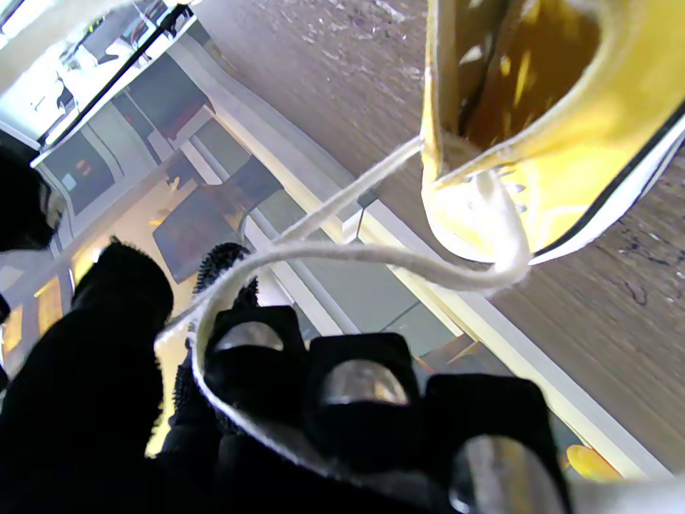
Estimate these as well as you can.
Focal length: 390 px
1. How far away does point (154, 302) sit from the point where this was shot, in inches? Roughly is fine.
3 inches
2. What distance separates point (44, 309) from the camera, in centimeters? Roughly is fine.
72 centimeters
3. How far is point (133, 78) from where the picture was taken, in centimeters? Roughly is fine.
96 centimeters
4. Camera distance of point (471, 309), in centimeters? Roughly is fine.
47 centimeters
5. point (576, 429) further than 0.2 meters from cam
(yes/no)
yes
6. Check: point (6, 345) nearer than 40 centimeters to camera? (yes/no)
no
